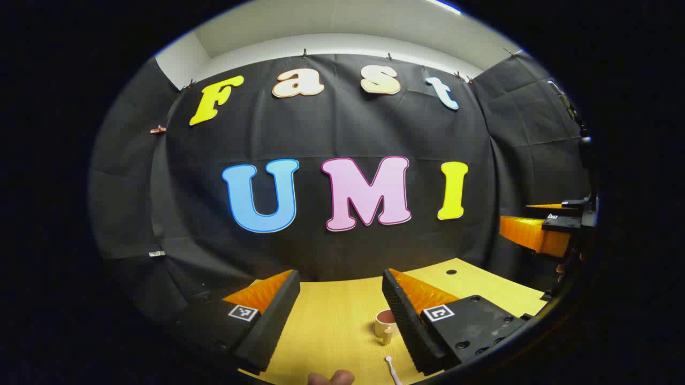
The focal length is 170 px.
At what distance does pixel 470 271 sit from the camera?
57.1cm

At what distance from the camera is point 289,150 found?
0.642m

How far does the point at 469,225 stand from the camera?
69.7 cm

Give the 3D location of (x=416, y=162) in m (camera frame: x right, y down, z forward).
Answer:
(0.319, -0.168, 0.667)

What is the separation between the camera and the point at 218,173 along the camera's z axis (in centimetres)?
61.2

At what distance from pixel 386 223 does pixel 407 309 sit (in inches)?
24.25

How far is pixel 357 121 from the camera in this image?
2.135 ft

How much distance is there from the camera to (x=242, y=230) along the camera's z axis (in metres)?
0.627

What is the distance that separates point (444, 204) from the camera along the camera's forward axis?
2.223ft

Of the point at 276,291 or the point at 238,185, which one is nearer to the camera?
the point at 276,291

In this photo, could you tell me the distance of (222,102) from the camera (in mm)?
600

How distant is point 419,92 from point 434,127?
0.786ft

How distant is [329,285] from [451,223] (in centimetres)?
65.9

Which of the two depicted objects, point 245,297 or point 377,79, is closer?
point 245,297

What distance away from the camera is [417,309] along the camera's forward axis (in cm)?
7.2

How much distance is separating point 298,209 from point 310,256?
0.232 metres

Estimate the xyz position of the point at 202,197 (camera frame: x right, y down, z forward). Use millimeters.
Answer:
(-648, -3, 605)

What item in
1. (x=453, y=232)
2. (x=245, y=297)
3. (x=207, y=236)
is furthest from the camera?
(x=453, y=232)

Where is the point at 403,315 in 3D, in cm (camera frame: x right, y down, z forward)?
(3.8, 8.2, 7.5)

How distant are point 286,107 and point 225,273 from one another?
36.19 inches

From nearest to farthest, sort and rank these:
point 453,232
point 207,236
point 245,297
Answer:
point 245,297 < point 207,236 < point 453,232

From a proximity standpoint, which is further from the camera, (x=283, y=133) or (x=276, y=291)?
(x=283, y=133)

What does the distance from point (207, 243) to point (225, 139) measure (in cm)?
55.5
